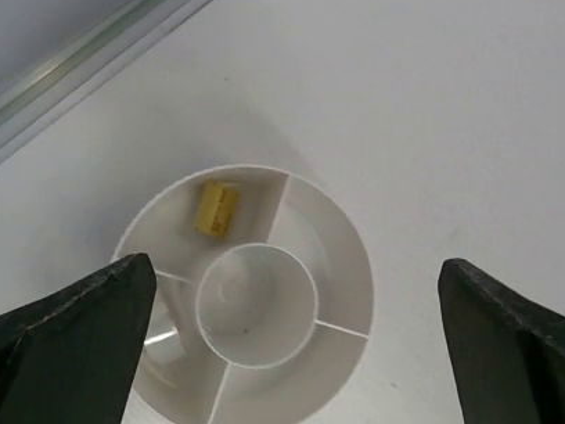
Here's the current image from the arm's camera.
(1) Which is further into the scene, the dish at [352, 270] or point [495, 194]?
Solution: Point [495, 194]
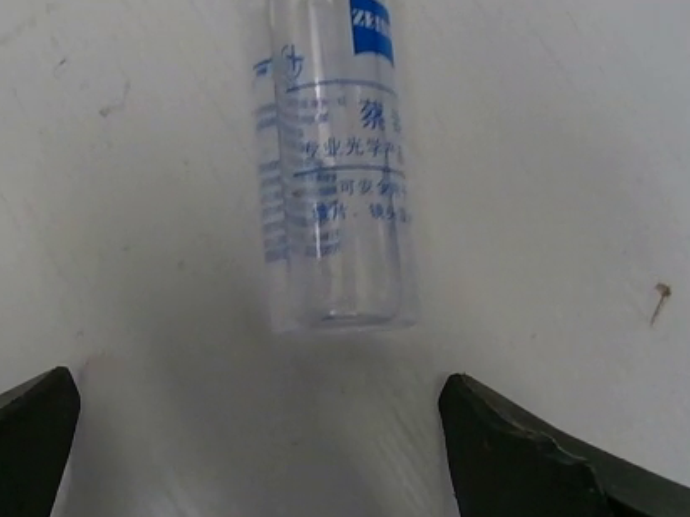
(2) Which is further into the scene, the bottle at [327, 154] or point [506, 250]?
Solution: Point [506, 250]
